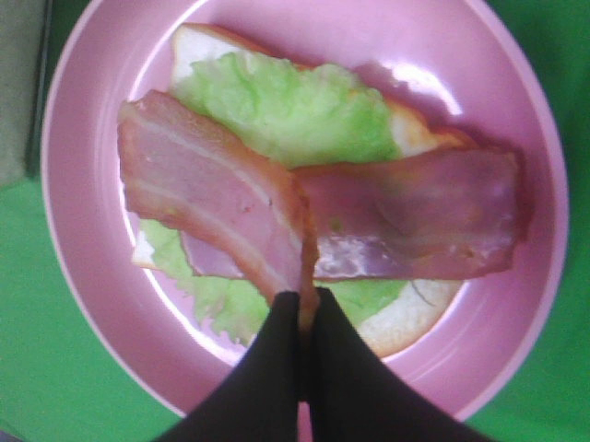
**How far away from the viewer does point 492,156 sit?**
143 mm

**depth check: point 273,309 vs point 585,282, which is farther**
point 585,282

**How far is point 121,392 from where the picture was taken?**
266 mm

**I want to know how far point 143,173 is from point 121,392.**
162 mm

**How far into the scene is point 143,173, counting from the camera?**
166 mm

